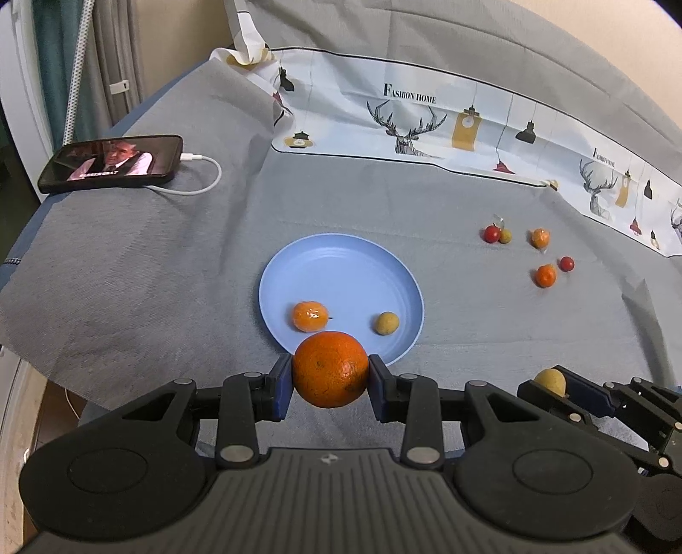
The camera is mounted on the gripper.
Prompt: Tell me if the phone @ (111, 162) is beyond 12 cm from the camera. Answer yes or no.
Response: Yes

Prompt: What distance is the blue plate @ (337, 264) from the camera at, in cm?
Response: Approx. 42.0 cm

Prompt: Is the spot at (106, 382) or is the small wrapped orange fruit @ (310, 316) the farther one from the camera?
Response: The small wrapped orange fruit @ (310, 316)

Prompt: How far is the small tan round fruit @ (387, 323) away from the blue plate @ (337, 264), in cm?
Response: Approx. 10.7 cm

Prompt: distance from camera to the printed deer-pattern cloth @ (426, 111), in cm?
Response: Approx. 62.7 cm

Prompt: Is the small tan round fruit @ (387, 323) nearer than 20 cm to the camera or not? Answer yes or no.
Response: No

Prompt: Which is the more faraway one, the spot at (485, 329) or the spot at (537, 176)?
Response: The spot at (537, 176)

